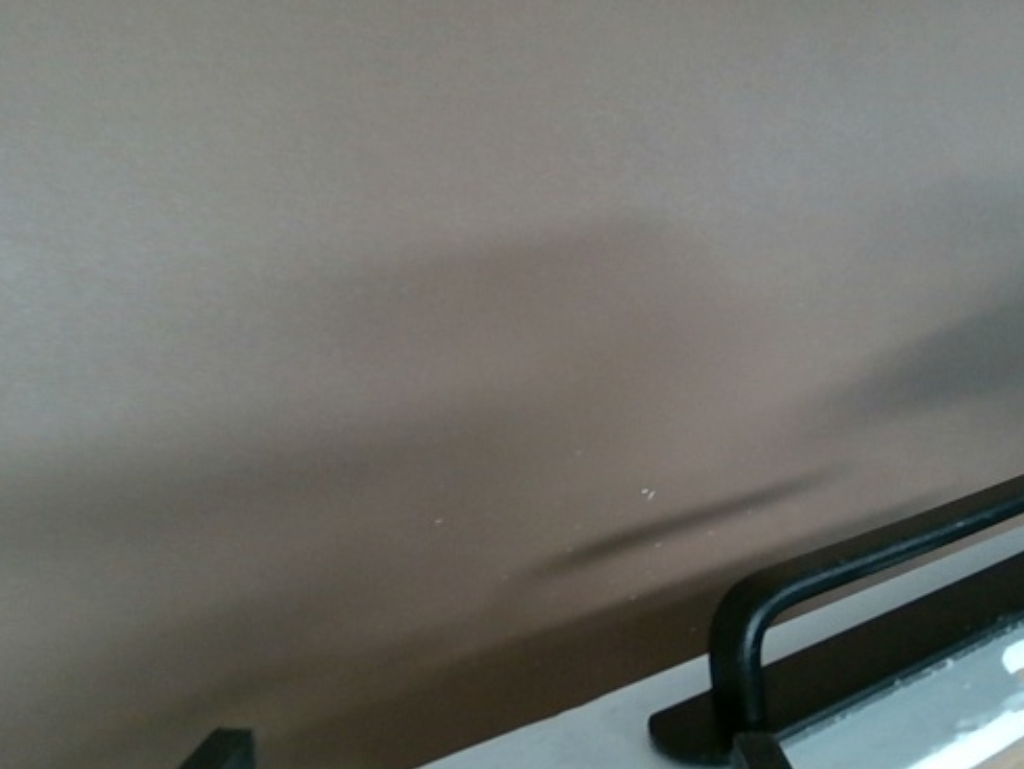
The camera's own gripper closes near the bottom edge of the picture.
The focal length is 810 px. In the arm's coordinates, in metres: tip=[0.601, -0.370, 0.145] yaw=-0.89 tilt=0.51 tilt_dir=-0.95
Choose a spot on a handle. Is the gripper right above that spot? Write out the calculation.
Handle: at (776, 590)
Going straight down, the gripper lands at: (315, 572)
Offset right in the image ≈ 0.088 m
Offset up in the image ≈ 0.016 m, after correcting for the viewing angle (in raw pixels, the point is below the landing spot)
Image right, in the arm's axes = (cos(yaw), sin(yaw)) = (cos(-0.89), sin(-0.89)) = (0.629, -0.777)
Image up, in the arm's axes = (-sin(yaw), cos(yaw)) = (0.777, 0.629)
Move = offset right × image right + offset up × image up = 0.088 × (0.629, -0.777) + 0.016 × (0.777, 0.629) = (0.068, -0.058) m
Target = tip + move = (0.601, -0.370) + (0.068, -0.058) = (0.669, -0.428) m
Length of the move = √(0.068² + (-0.058)²) = 0.089 m
Lined up (within 0.02 m)? 0.089 ≥ 0.02, so no
